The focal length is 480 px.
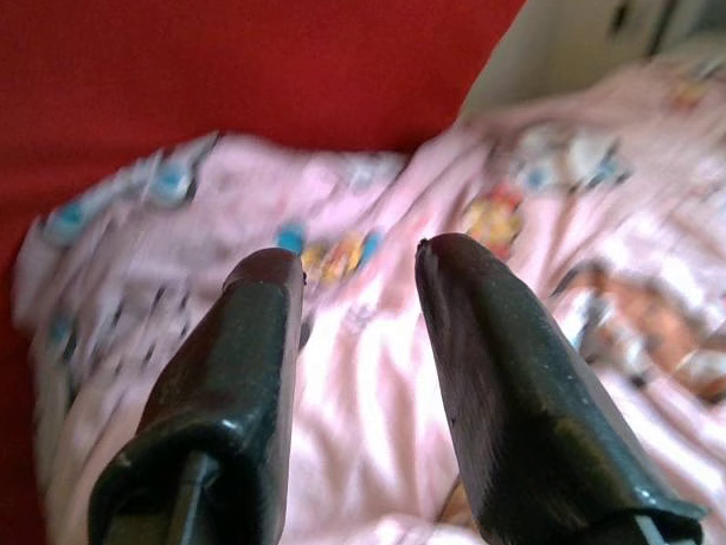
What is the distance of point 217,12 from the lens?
1.291ft

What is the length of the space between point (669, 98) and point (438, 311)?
0.957 m

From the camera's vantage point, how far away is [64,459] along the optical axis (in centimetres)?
40.8

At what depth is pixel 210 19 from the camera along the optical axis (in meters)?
0.395

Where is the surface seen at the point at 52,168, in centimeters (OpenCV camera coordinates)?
(-28.4, -9.5, 42.5)

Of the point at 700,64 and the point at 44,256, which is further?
the point at 700,64

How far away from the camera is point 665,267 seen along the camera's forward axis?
518 millimetres

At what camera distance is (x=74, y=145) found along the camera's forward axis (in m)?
0.421

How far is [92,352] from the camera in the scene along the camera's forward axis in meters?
0.432

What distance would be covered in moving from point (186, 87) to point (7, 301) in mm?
292

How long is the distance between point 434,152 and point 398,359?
39.9 centimetres

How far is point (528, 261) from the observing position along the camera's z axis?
532 millimetres

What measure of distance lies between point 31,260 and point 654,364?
60.0 centimetres

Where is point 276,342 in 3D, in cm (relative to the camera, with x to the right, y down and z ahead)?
(-1.2, 0.9, 6.4)

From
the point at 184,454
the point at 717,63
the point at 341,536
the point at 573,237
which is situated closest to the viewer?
the point at 184,454

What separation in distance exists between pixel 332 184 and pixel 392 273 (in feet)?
0.434

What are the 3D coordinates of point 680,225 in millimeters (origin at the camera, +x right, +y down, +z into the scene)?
(379, -56, 568)

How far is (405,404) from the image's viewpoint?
0.341 m

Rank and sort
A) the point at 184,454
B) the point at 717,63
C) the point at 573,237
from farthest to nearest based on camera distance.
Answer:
the point at 717,63, the point at 573,237, the point at 184,454

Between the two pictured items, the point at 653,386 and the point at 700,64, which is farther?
the point at 700,64

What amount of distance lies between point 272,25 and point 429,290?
0.419m

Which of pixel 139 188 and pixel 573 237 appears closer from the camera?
pixel 139 188

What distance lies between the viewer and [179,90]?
1.453 feet
